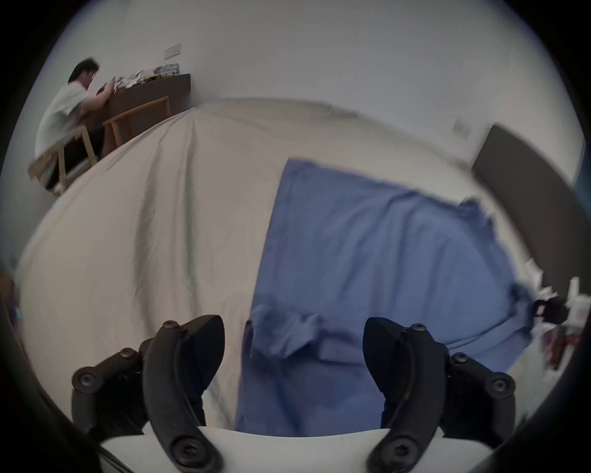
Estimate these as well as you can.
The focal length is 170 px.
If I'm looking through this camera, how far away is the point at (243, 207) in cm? 22.5 centimetres.
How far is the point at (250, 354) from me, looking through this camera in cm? 11.9 centimetres.
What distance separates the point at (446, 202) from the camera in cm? 34.3 centimetres.
